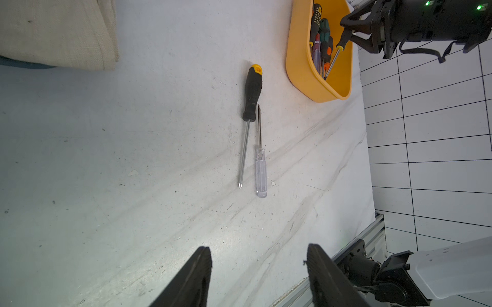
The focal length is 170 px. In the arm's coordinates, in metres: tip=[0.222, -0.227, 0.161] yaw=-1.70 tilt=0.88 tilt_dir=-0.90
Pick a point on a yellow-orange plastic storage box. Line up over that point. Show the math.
Yellow-orange plastic storage box: pixel (323, 91)
Going straight down, the gripper lands at: (174, 211)
Offset right in the picture ≈ 0.249 m
Offset up in the picture ≈ 0.193 m
Picture right, in the arm's axes = (cos(yaw), sin(yaw)) = (cos(-1.70), sin(-1.70)) = (-0.129, -0.992)
Picture up, in the arm's axes = (-sin(yaw), cos(yaw)) = (0.992, -0.129)
Move = offset right × picture right + offset up × picture up = 0.249 × (-0.129, -0.992) + 0.193 × (0.992, -0.129) = (0.159, -0.272) m
New position = tip + move = (0.222, -0.227) + (0.159, -0.272) = (0.381, -0.499) m
Distance to move = √(0.159² + (-0.272)²) = 0.315 m
Already lined up (within 0.02 m)? 0.315 ≥ 0.02, so no
